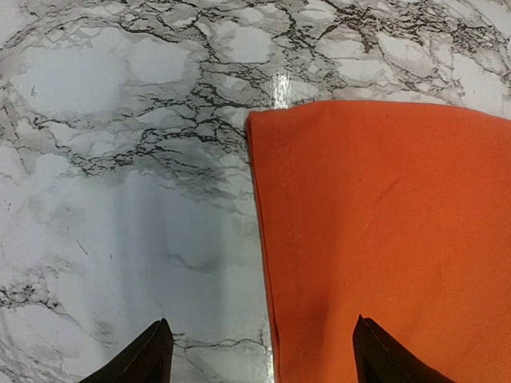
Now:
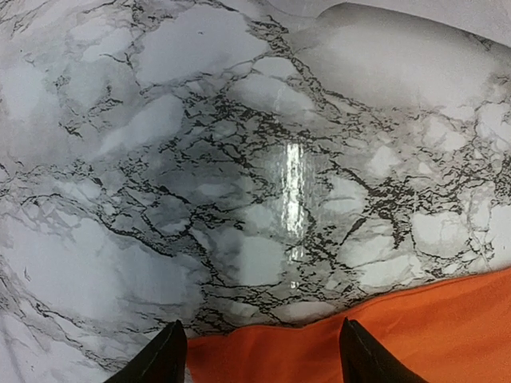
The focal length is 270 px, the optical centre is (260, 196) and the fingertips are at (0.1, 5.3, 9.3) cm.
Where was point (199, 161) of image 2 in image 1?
out of view
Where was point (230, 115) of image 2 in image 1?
out of view
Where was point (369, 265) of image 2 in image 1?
[344, 60]
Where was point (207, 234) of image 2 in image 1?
[209, 25]
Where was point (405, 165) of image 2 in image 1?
[365, 0]
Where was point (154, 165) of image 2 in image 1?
out of view
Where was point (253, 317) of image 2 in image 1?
[244, 91]
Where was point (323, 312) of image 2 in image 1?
[309, 92]
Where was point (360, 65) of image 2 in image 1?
out of view
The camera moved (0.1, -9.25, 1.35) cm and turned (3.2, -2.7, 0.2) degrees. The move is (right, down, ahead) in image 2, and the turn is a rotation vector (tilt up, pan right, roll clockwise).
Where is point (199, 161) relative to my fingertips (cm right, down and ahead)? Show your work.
In image 1: out of view, so can't triangulate
Estimated depth ~ 10.4 cm
Right of the camera = (x - centre x) * depth / focal length = (199 - 260) * 10.4 / 270 = -2.3 cm
Down from the camera = (y - centre y) * depth / focal length = (161 - 196) * 10.4 / 270 = -1.3 cm
From the fingertips = (right, down, depth) - fingertips = (-2.3, -1.3, 10.4) - (0.1, 5.3, 9.3) = (-2.4, -6.6, 1.1) cm
Between the fingers? no
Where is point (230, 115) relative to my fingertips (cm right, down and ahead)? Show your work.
In image 1: out of view, so can't triangulate
Estimated depth ~ 10.5 cm
Right of the camera ~ -1.2 cm
Down from the camera ~ -3.3 cm
From the fingertips = (right, down, depth) - fingertips = (-1.2, -3.3, 10.5) - (0.1, 5.3, 9.3) = (-1.3, -8.6, 1.2) cm
Between the fingers? no
